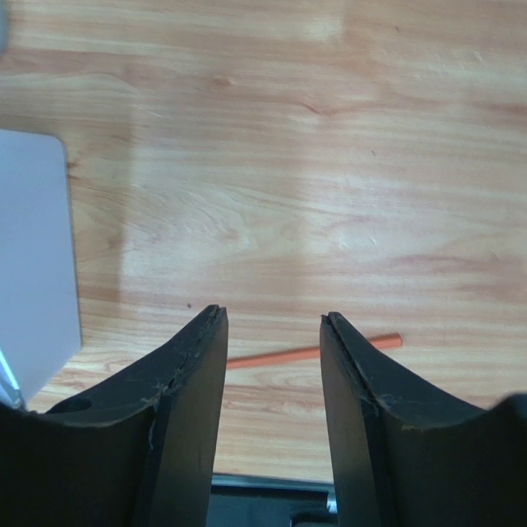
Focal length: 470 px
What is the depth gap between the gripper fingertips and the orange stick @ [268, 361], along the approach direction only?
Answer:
65 mm
